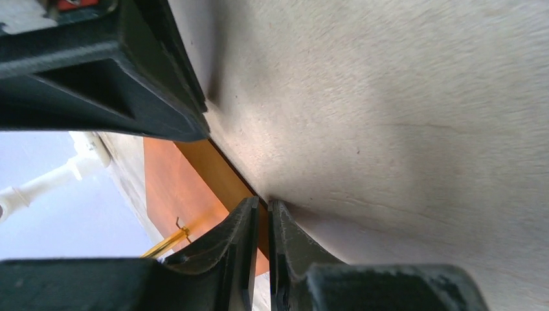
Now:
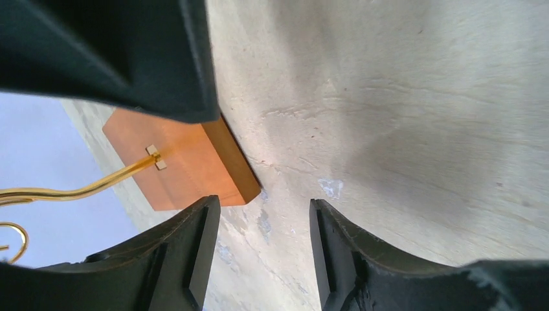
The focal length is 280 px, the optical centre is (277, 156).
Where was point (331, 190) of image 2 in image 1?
hidden
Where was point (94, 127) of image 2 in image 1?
[140, 208]
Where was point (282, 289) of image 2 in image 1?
out of view
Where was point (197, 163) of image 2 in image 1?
hidden
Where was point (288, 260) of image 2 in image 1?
out of view
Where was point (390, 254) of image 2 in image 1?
on the gripper
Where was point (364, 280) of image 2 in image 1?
on the gripper
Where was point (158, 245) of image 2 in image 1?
on the gripper
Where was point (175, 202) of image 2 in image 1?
hidden
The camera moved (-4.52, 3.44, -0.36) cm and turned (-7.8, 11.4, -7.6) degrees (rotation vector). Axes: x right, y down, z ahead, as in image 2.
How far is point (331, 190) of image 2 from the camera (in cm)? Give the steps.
Same point in image 1: hidden, so can't triangulate
Depth by eye ≈ 16.7 cm
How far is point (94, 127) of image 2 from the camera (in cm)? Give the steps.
Same point in image 1: (140, 208)
Lens distortion: small
With the camera's turn undone = (140, 208) rotated by (7.8, -11.4, 7.6) degrees = (61, 149)
Shift in x = 61 - 94 = -33 px
Pixels from centre = 61 - 277 = -216 px
Depth = (focal length · move right - pixels from centre · move ahead) / shift = (280 · (-4.52) - (-216) · (-0.36)) / (-33) = (-1265.6 - 77.76) / (-33) = -1343.36 / (-33) = 40.7 cm
